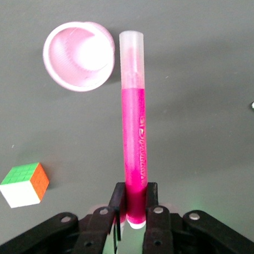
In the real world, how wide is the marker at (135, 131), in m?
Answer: To fit around the marker at (135, 131), the fingers should spread 0.016m.
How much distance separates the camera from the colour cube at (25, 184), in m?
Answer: From where the picture was taken, the colour cube at (25, 184) is about 0.421m away.
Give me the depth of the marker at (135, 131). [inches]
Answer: The depth of the marker at (135, 131) is 5.5in.
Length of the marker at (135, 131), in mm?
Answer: Taking its longest dimension, the marker at (135, 131) measures about 131mm.
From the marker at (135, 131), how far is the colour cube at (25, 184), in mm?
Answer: The Euclidean distance from the marker at (135, 131) to the colour cube at (25, 184) measures 386mm.
